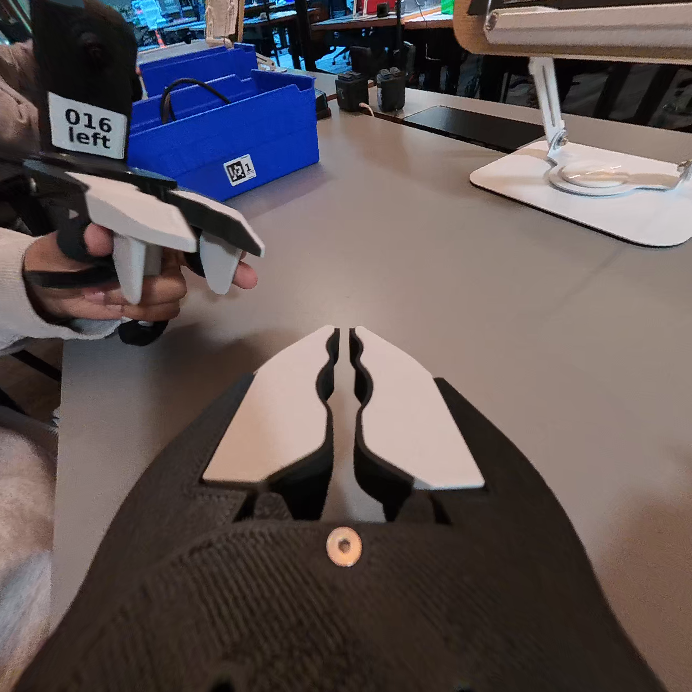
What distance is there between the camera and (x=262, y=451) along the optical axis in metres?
0.071

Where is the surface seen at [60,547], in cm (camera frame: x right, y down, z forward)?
(-16.2, 11.4, 16.5)

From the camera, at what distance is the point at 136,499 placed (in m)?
0.060

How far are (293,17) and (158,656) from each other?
4.697 m

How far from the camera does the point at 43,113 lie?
177 mm

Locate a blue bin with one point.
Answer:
(224, 123)

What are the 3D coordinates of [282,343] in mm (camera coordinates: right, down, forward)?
(-53, -2, 241)

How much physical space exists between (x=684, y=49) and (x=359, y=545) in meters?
0.336

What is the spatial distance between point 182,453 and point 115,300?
0.181 metres

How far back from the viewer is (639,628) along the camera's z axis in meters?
0.118

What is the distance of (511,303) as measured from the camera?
236mm

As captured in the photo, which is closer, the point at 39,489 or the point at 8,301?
the point at 8,301

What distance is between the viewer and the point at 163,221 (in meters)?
0.132

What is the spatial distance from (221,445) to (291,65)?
5.685 metres

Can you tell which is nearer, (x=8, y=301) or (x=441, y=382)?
(x=441, y=382)

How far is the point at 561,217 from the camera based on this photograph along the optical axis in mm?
299

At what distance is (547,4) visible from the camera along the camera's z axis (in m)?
0.231
